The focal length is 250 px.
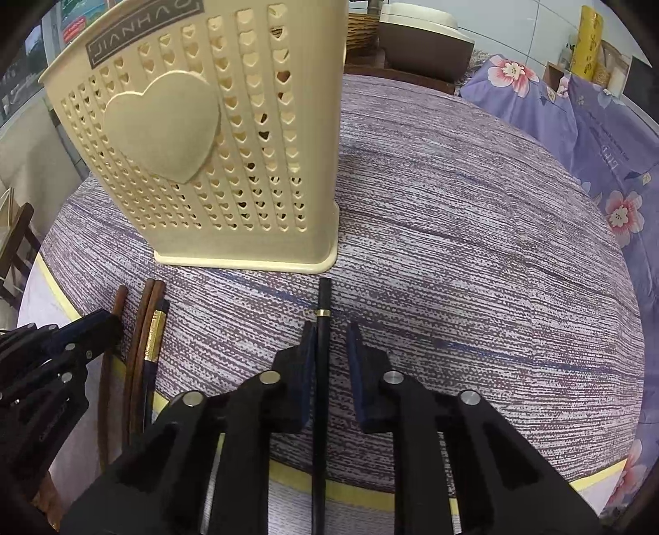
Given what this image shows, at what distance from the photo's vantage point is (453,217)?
0.175 m

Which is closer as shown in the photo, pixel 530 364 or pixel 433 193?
pixel 530 364

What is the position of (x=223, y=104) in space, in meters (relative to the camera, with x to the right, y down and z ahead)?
(-0.034, -0.051, 0.064)

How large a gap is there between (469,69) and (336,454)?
0.749 m

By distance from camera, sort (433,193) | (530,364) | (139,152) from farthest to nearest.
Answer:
1. (433,193)
2. (530,364)
3. (139,152)

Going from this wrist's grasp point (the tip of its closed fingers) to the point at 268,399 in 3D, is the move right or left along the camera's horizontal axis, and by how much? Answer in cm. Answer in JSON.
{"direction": "left", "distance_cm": 2.0}

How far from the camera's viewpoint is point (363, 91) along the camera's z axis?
321 mm

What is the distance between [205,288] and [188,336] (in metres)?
0.032

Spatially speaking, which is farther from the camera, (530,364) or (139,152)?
(530,364)

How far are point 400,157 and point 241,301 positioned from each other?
187mm

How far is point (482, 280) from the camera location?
0.477 feet

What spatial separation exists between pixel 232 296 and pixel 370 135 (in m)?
0.209

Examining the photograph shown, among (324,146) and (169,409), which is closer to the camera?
(169,409)

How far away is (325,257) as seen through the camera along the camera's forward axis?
0.481ft

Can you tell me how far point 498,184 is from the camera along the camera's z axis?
20.1cm

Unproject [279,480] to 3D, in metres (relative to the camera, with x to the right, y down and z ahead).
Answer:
(-0.024, 0.103, 0.087)

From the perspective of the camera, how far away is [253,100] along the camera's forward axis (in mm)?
64

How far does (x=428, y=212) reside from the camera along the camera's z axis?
0.177 meters

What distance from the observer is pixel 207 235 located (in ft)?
0.420

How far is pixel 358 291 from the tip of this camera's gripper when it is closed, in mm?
30

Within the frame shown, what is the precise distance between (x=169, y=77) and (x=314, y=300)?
0.414 feet

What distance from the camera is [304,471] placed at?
90 mm

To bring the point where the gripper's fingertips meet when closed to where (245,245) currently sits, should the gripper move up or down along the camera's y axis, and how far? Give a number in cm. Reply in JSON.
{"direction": "up", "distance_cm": 4.8}

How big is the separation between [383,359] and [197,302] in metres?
0.113

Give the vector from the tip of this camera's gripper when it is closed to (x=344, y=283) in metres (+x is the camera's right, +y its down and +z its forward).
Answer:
(0.007, -0.026, 0.017)

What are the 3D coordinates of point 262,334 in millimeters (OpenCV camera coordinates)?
(-36, 37, 129)

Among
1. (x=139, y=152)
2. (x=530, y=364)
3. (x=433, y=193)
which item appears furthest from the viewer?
(x=433, y=193)
